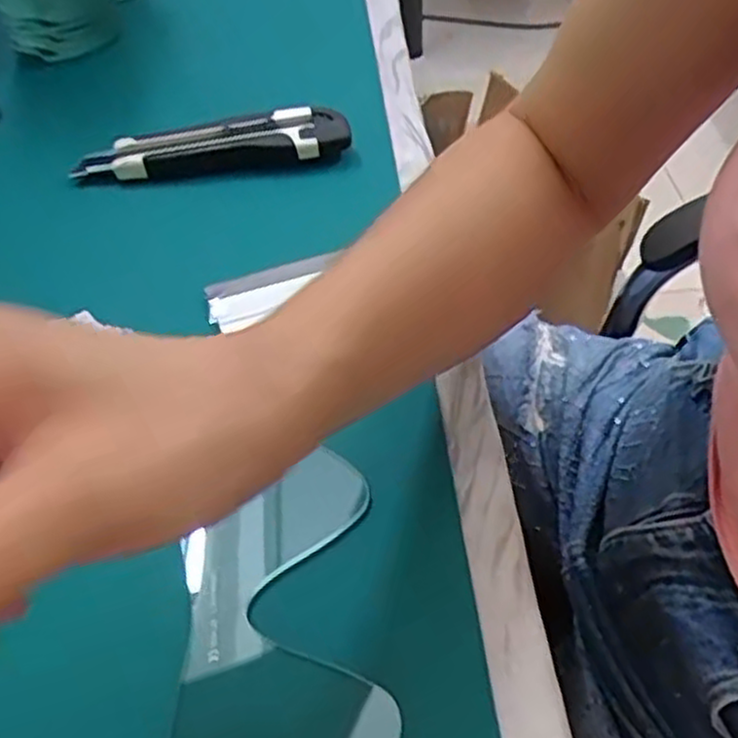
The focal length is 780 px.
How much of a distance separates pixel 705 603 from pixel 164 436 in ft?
0.921

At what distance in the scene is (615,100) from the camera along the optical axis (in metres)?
0.307

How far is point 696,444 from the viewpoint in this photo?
0.389 metres

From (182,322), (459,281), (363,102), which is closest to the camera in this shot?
(459,281)

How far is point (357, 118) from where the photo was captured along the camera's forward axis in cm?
125.2

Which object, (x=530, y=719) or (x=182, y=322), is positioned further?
(x=182, y=322)

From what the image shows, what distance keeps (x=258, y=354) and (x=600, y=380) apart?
371 mm

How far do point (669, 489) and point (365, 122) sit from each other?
1016mm

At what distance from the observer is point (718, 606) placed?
34.4 cm

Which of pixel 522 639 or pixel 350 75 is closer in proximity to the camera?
pixel 522 639

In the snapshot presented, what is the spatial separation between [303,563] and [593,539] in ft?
0.675

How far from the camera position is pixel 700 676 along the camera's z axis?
0.339 m

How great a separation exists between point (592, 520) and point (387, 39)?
1.242 feet

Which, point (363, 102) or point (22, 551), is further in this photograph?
point (363, 102)

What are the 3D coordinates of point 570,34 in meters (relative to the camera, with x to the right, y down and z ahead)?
(0.078, -0.129, 0.300)

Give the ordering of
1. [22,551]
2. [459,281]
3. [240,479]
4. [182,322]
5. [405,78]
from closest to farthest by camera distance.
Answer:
[22,551] < [240,479] < [459,281] < [405,78] < [182,322]

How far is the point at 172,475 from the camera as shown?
0.545ft

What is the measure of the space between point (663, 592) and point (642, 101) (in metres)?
0.218

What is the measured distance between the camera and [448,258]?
267 millimetres

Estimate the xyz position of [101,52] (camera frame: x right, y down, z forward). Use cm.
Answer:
(-20.9, -24.8, 61.0)

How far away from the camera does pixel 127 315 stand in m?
0.635

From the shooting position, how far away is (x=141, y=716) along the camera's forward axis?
0.251m

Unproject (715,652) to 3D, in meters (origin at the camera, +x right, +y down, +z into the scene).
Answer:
(0.150, 0.123, 0.338)
